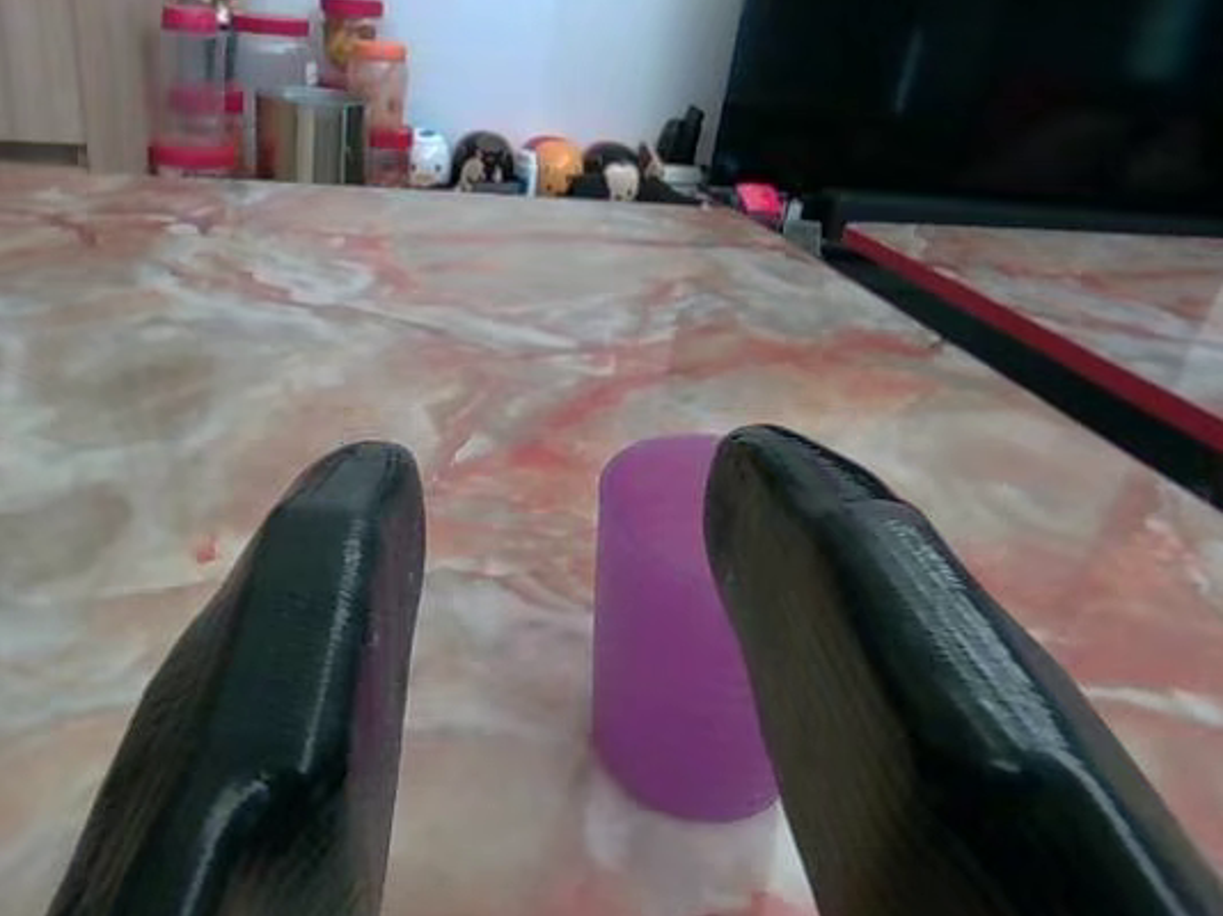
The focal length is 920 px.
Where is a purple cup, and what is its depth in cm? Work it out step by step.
Pixel: (676, 727)
Edges: (632, 447), (693, 818)
Span in pixels = √((693 − 632)² + (818 − 447)²) = 376 px
Actual span ≈ 9.7 cm
Distance = focal length × actual span / span in pixels = 920 × 9.7 / 376 = 23.7 cm
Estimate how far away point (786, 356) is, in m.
0.558
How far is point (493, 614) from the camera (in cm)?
30.8
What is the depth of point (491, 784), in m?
0.245
